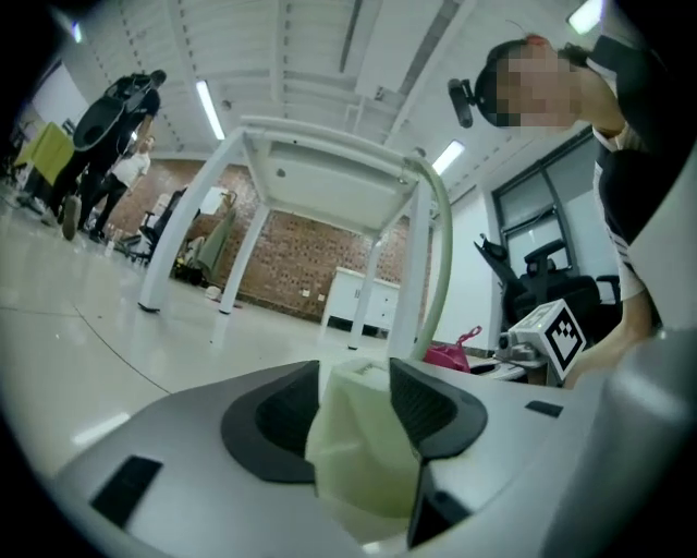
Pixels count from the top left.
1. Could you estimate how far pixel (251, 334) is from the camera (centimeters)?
Roughly 56.0 centimeters from the viewpoint.
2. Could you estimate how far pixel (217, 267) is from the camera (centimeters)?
Roughly 197.8 centimeters from the viewpoint.
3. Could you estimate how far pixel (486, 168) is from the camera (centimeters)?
Roughly 191.6 centimeters from the viewpoint.
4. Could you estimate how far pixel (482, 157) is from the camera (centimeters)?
Roughly 186.1 centimeters from the viewpoint.
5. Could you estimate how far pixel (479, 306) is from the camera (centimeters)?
Roughly 185.7 centimeters from the viewpoint.
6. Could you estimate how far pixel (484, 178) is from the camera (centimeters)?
Roughly 200.0 centimeters from the viewpoint.
